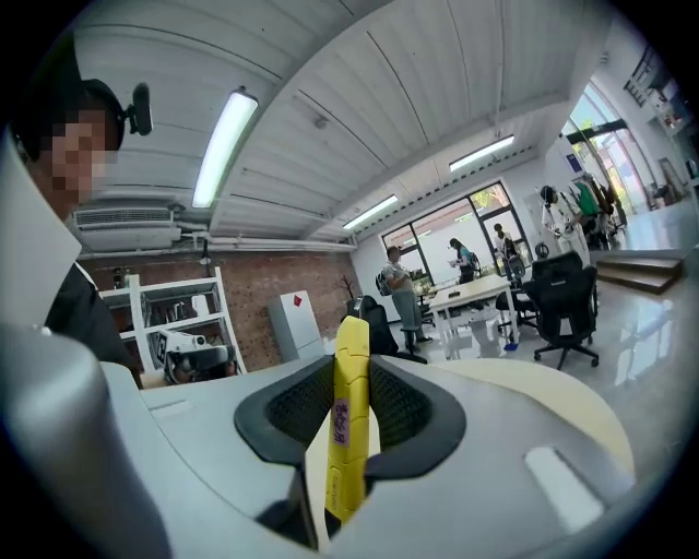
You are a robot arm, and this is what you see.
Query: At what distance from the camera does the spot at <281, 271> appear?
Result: 325.9 cm
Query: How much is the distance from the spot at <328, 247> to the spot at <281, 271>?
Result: 139.9 cm
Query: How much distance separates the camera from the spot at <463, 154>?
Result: 225.9 cm
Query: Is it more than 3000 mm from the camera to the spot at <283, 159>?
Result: nope
